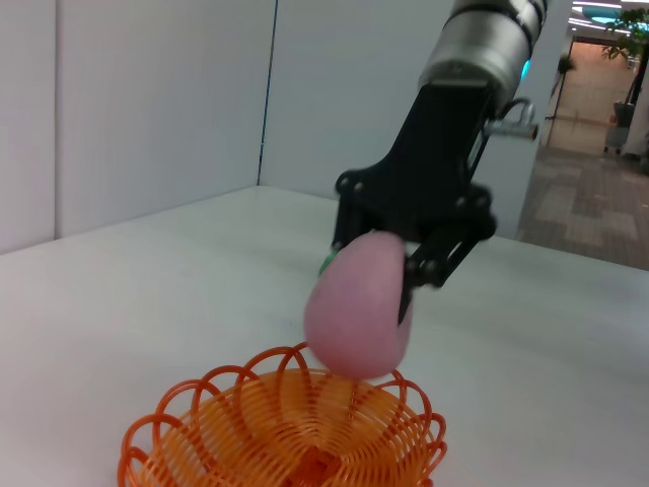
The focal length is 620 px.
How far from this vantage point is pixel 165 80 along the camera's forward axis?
0.76 metres

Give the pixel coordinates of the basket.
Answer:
(284, 437)

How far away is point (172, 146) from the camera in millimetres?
807

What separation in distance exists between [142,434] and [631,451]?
32.2 centimetres

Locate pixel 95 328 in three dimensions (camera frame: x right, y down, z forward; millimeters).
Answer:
(-175, 65, 490)

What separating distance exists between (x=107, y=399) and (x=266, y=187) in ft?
2.21

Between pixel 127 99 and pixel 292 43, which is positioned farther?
pixel 292 43

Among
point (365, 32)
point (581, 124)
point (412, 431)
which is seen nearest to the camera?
point (412, 431)

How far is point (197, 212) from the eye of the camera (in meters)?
0.84

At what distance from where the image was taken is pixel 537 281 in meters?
0.74

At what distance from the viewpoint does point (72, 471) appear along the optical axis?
336 mm

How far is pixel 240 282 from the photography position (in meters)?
0.62

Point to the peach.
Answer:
(358, 307)

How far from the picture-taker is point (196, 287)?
1.940 ft

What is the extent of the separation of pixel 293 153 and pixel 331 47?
0.18 meters

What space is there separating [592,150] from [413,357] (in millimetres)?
3905

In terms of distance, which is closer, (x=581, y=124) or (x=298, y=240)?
(x=298, y=240)

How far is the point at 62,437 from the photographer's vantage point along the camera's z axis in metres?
0.36

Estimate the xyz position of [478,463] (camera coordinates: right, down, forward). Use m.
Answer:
(0.100, 0.135, 0.388)
